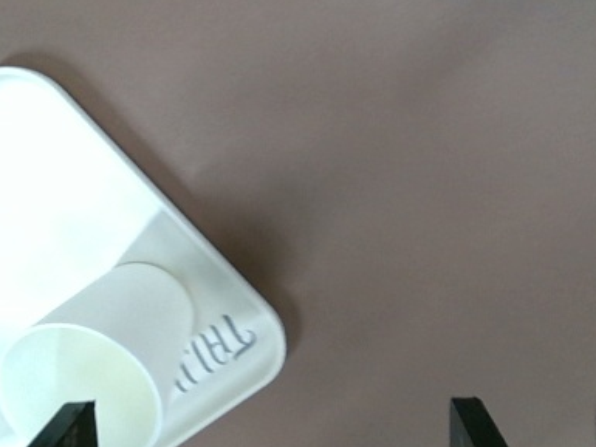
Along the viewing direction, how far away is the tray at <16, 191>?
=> 32.7cm.
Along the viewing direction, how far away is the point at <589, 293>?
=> 31.0cm.
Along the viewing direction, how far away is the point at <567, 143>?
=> 28.3cm.
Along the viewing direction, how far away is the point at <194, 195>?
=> 31.8cm.
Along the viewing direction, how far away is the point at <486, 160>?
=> 29.1cm.
